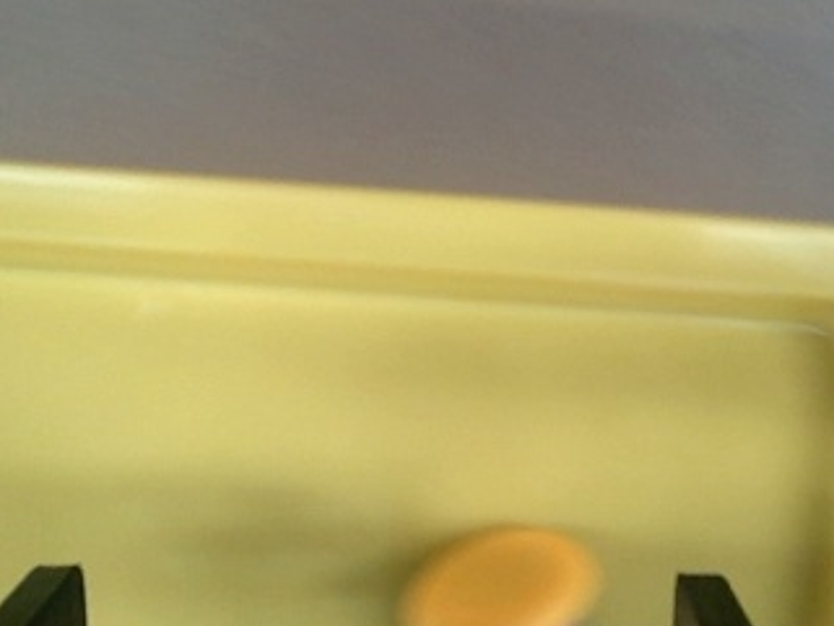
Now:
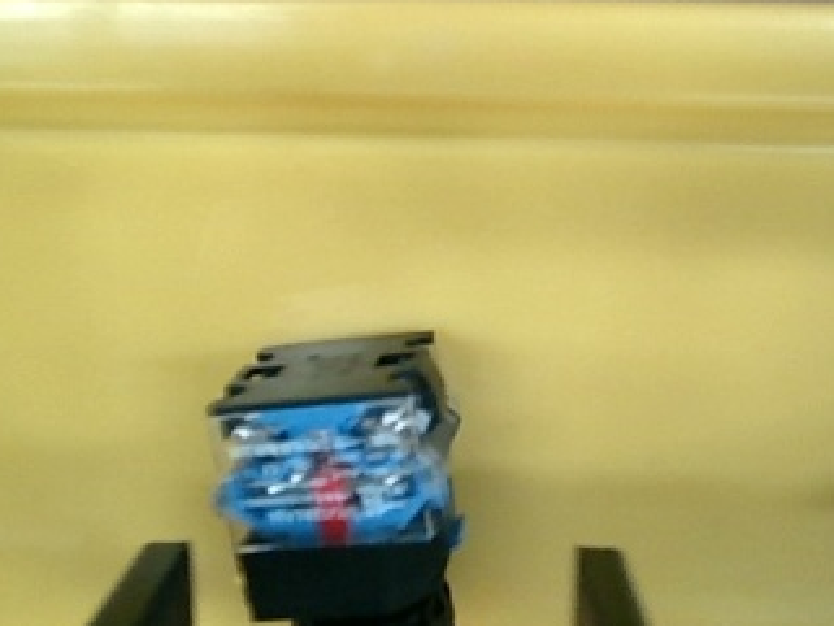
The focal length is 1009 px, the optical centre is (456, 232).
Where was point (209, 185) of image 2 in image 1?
out of view
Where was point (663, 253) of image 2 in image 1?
[182, 373]
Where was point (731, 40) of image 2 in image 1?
[173, 204]
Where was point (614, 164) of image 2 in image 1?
[140, 298]
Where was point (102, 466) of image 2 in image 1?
out of view
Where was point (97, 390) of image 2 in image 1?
out of view
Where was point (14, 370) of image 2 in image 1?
out of view
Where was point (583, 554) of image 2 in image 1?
on the gripper
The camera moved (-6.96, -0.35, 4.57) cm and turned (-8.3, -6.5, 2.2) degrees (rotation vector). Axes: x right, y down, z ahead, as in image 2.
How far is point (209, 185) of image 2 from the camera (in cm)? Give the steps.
Same point in image 1: out of view, so can't triangulate
Depth by eye: about 17.6 cm
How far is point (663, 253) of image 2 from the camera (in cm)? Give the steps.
Same point in image 1: (182, 373)
Lens distortion: small
With the camera's turn undone = (182, 373) rotated by (8.3, 6.5, -2.2) degrees = (307, 232)
Shift in x = 307 - 663 = -356 px
Pixels from centre = 307 - 456 = -149 px
Depth = (focal length * move right - pixels from centre * move ahead) / shift = (1009 * (-6.96) - (-149) * 4.57) / (-356) = (-7022.64 - (-680.93)) / (-356) = -6341.71 / (-356) = 17.8 cm
